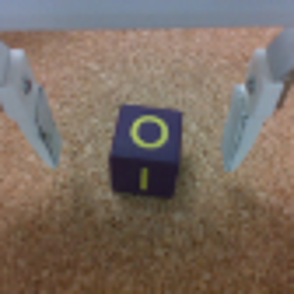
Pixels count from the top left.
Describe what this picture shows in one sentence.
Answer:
A dark purple cube with yellow markings sits on a speckled brown surface between two pale gripper fingers.
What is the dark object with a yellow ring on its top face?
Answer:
It is a dark purple cube-shaped block.
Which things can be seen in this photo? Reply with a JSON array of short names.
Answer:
["dark purple cube with yellow markings", "two pale gripper fingers", "speckled brown surface", "pale strip along the top edge"]
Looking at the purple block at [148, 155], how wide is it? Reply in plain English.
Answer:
About 32 mm, judging by the image.
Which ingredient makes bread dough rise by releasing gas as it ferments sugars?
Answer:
Yeast makes the dough rise.
